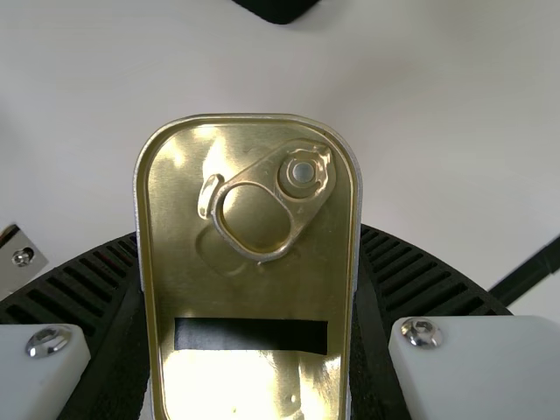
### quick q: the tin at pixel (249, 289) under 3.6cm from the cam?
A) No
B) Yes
A) No

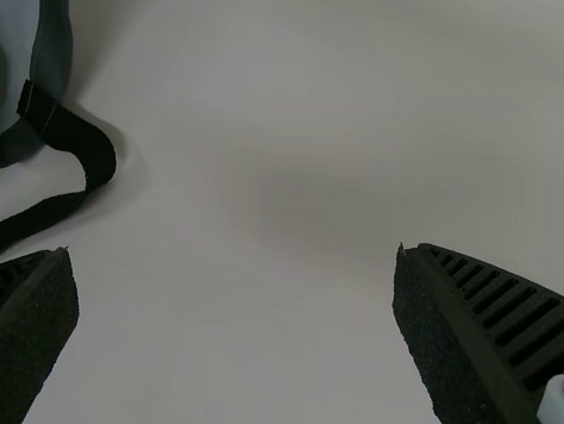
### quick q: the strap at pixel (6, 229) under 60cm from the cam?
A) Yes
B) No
A) Yes

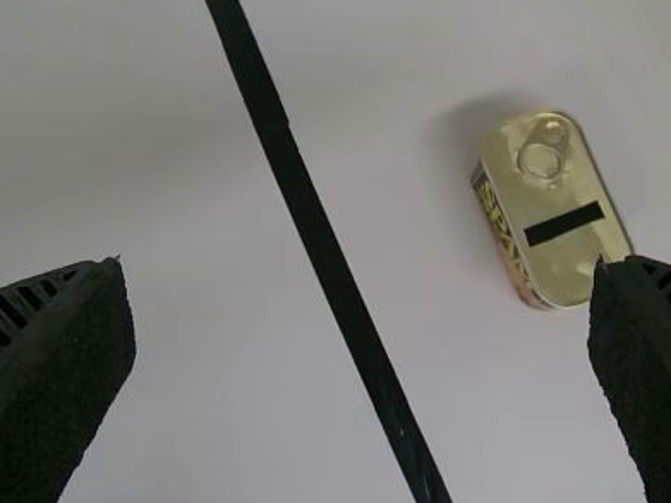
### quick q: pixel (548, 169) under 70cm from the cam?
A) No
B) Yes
B) Yes

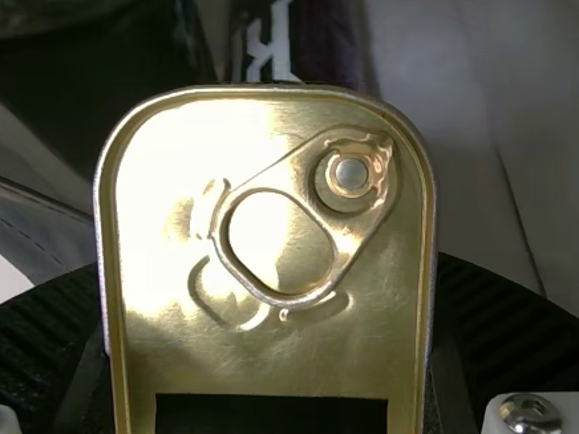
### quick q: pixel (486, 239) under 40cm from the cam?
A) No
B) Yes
B) Yes

